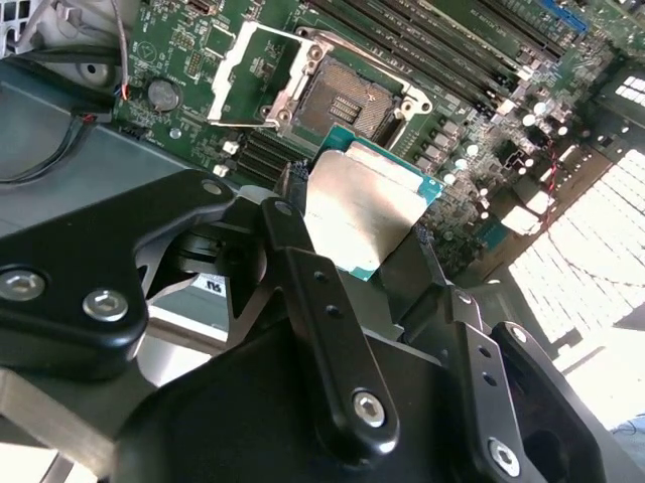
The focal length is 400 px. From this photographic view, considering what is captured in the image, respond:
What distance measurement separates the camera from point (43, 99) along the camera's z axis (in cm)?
27.2

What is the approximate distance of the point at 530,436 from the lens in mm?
95

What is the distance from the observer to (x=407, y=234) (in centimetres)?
15.2

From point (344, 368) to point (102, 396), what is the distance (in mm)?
38

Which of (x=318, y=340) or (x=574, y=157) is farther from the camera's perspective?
(x=574, y=157)

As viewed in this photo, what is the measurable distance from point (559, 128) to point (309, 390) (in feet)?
0.938

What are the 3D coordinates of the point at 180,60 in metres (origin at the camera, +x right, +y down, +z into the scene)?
(-0.092, -0.117, 0.260)

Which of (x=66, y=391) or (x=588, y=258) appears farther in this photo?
(x=588, y=258)

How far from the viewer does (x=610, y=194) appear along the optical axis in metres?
0.249

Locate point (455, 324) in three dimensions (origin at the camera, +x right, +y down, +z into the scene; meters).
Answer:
(0.035, 0.022, 0.103)

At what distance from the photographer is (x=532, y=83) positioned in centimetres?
26.0

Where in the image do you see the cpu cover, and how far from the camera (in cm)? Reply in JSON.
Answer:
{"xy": [227, 73], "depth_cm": 21.2}

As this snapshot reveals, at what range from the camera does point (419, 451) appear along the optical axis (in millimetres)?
68

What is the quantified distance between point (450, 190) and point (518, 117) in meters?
0.069

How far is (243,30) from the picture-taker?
7.87 inches

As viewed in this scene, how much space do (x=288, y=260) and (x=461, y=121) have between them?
0.763 ft

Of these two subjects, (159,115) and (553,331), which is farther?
(159,115)

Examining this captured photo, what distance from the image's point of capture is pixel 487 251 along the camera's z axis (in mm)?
329
